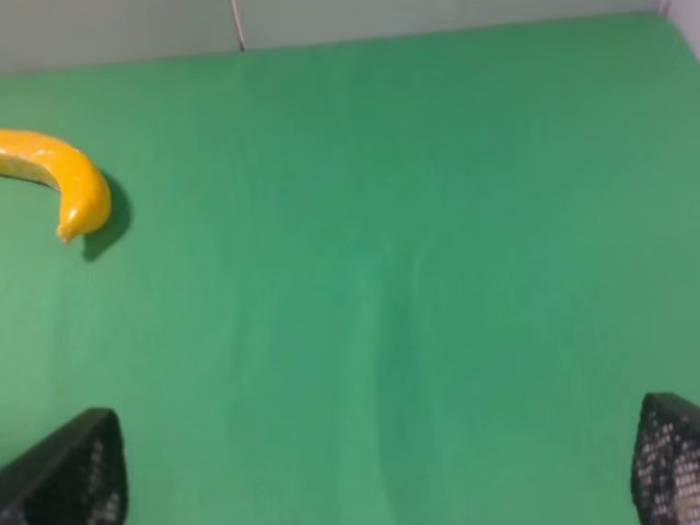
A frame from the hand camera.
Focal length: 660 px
Distance of the spot at pixel (280, 317) from the lens (mm)? No need to be exact.
The camera is 436 millimeters from the spot at pixel (280, 317).
Distance of the spot at pixel (549, 366) from the lens (mm)? No need to be exact.
The camera is 404 millimeters from the spot at pixel (549, 366).
Distance of the spot at pixel (43, 92) from the lens (mm)? No need to be exact.
The camera is 610 millimeters from the spot at pixel (43, 92).
Distance of the spot at pixel (422, 441) from the lens (mm)? No need to be exact.
The camera is 376 millimeters from the spot at pixel (422, 441).
Distance of the spot at pixel (295, 281) from the lens (mm)? No need to be exact.
The camera is 456 millimeters from the spot at pixel (295, 281).
Distance of the spot at pixel (162, 382) from the lens (mm)? No need to be exact.
The camera is 408 millimeters from the spot at pixel (162, 382).
